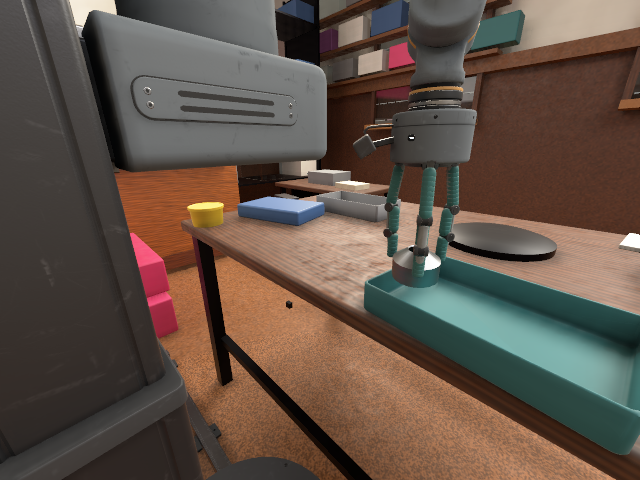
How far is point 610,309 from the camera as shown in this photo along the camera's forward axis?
1.172 ft

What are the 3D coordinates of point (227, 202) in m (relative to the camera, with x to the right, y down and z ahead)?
(-0.856, -0.347, 2.503)

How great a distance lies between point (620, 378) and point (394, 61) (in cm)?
360.5

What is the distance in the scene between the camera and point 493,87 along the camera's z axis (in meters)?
2.713

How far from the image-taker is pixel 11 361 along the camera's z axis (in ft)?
0.420

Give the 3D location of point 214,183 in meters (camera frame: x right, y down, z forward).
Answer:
(-0.928, -0.497, 2.378)

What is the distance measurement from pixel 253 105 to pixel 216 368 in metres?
1.287

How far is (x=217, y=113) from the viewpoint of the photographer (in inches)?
6.98

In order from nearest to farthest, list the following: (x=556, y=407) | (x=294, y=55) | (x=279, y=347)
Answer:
(x=556, y=407) < (x=279, y=347) < (x=294, y=55)

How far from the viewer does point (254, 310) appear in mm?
1762

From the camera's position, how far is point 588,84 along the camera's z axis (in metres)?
2.256

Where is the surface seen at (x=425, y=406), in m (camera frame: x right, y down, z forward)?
(0.432, 0.681, 1.107)

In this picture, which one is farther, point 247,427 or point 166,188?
point 166,188

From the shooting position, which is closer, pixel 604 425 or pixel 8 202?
pixel 8 202

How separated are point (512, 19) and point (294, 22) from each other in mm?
2099

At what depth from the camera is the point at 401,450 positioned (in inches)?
37.38

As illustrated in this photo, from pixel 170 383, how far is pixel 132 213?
2253mm

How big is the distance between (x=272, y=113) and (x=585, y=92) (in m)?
3.284

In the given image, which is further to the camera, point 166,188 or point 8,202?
point 166,188

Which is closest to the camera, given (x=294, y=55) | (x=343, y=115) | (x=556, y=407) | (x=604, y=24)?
(x=556, y=407)

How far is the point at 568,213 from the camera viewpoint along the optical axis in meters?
2.540

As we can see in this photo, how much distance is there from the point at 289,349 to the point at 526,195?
2.797 metres

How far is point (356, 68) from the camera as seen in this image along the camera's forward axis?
356.4 cm
